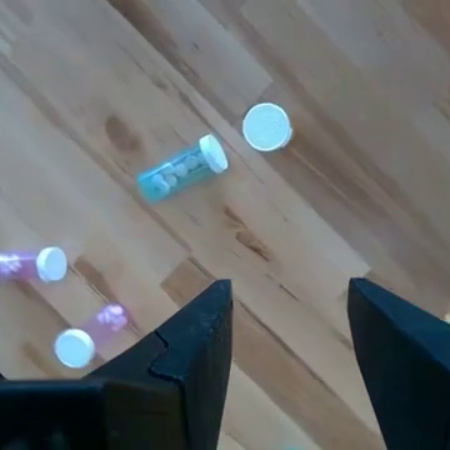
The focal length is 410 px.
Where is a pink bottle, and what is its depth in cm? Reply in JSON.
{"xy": [79, 341], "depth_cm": 27.8}
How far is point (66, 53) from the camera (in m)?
0.306
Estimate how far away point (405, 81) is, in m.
0.266
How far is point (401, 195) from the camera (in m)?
0.280
